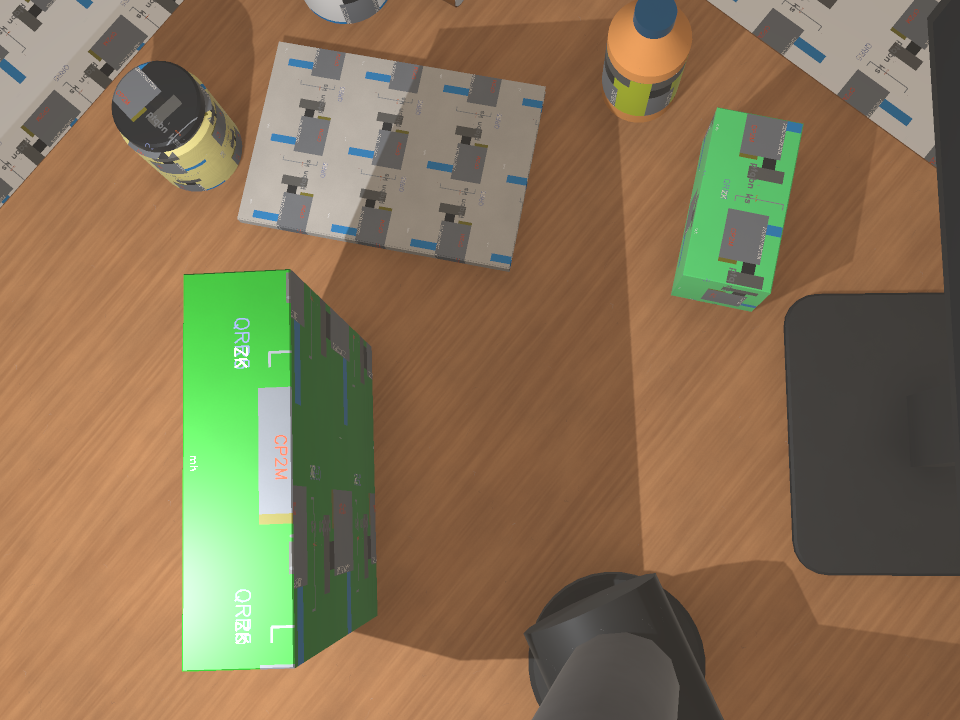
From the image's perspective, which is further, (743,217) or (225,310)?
(743,217)

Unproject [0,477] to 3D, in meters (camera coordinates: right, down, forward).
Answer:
(-0.393, 0.096, 0.872)

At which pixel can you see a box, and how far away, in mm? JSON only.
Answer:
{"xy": [273, 473], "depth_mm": 572}

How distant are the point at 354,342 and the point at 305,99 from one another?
23.6cm

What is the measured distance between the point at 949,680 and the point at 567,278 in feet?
1.395

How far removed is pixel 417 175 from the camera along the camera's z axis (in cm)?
87.6

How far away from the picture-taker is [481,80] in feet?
2.900

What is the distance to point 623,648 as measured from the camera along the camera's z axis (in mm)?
636

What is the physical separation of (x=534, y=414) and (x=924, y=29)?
1223 mm

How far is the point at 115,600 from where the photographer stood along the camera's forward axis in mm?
853

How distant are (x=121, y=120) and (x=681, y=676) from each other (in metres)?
0.563

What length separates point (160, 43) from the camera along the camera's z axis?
918mm

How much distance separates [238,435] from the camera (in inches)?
22.68

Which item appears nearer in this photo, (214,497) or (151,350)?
(214,497)

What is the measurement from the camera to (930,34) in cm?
74.7

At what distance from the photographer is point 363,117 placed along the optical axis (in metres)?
0.885

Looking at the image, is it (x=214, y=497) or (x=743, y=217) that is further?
(x=743, y=217)

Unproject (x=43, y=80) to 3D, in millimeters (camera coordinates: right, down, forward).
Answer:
(-729, -467, 1779)
